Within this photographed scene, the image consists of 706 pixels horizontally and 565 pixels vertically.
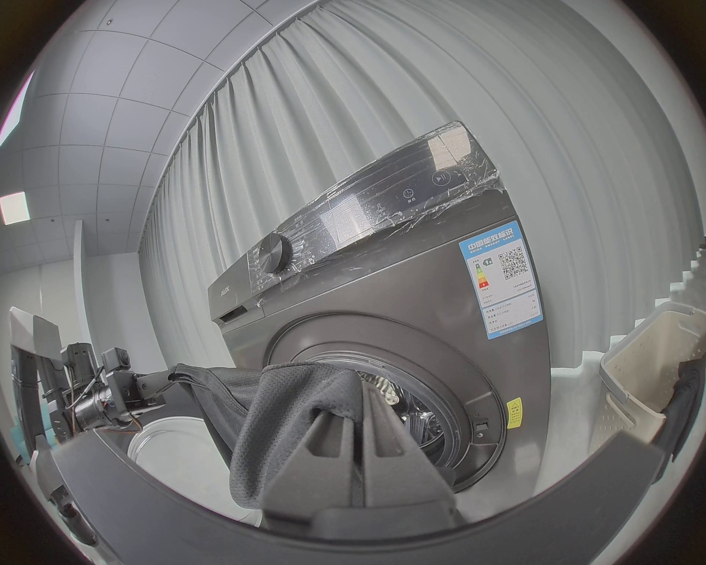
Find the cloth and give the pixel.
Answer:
(280,412)

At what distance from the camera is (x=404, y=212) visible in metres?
0.186

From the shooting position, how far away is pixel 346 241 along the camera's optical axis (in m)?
0.219

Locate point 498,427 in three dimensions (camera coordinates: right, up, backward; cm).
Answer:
(19.8, -20.1, -18.2)

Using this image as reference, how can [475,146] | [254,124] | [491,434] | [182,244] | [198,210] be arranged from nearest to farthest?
[475,146], [491,434], [254,124], [198,210], [182,244]

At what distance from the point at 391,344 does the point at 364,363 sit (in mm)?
50

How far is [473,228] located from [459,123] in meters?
0.123

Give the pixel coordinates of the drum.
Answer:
(412, 412)

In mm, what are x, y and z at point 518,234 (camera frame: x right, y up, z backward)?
(165, 47, -152)

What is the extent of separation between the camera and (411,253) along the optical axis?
0.199 meters

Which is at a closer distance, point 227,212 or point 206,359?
point 227,212

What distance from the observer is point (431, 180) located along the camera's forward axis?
173 millimetres

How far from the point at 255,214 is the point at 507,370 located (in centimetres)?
118.0

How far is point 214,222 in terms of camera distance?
1.101 metres

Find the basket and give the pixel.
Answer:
(647, 368)

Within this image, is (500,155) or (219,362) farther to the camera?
(219,362)

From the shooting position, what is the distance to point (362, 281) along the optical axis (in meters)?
0.228

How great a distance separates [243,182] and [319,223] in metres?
1.118

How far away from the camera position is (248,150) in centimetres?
98.2

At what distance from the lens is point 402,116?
0.681 metres
